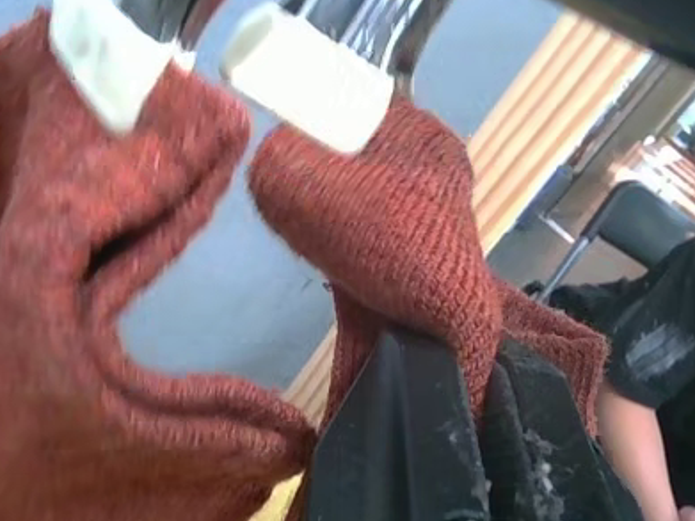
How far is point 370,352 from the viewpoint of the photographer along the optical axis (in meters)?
0.08

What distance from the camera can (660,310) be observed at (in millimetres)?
888

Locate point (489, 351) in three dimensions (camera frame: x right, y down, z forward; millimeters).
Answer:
(16, 10, 78)

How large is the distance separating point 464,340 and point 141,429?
4.2 cm

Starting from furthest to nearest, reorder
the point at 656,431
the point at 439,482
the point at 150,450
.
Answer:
the point at 656,431, the point at 150,450, the point at 439,482

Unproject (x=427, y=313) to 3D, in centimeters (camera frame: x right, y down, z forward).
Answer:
(0.9, 0.6, 7.7)

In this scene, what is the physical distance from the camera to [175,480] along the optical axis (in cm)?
9.4

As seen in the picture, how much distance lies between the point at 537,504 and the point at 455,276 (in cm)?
2.6

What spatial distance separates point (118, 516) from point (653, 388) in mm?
910

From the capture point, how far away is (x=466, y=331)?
0.08 metres

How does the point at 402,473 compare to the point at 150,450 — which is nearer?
the point at 402,473

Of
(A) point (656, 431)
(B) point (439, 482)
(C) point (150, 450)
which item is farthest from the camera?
(A) point (656, 431)

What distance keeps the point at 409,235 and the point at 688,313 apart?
91.2cm

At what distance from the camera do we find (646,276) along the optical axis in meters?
0.91

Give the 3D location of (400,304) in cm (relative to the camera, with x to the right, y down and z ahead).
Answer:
(0.6, 0.5, 7.8)

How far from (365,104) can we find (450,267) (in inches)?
0.90

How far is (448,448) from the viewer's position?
0.209ft

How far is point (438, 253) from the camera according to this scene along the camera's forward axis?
0.08 metres

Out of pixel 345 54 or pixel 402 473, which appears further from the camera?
pixel 345 54

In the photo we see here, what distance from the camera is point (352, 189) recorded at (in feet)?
0.27

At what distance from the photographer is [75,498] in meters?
0.10
